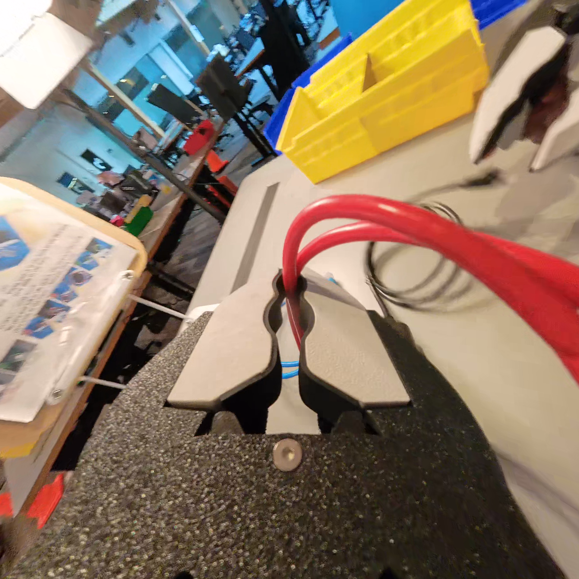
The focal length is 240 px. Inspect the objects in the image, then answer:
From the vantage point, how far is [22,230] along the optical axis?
1.153ft

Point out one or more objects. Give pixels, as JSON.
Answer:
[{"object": "coiled red ethernet cord", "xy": [407, 225]}]

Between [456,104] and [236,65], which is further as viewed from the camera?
[236,65]

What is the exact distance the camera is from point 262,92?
13.301ft

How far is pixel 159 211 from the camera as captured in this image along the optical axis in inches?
77.00

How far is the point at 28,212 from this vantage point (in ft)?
1.176

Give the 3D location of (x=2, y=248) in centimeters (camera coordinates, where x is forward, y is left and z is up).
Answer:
(33.6, 39.7, 5.6)

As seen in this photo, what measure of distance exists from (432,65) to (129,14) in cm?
768.0

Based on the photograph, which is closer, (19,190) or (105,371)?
(19,190)

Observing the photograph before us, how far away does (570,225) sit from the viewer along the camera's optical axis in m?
0.210

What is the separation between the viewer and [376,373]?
0.232 feet

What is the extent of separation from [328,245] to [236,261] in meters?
0.476

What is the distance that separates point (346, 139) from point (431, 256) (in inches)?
10.00

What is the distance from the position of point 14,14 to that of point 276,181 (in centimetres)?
50.3

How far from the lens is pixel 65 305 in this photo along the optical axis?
367 mm

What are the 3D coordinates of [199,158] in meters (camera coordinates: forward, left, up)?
(2.021, 0.749, 1.093)

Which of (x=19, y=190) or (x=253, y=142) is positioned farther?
(x=253, y=142)

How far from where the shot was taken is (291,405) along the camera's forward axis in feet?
0.956
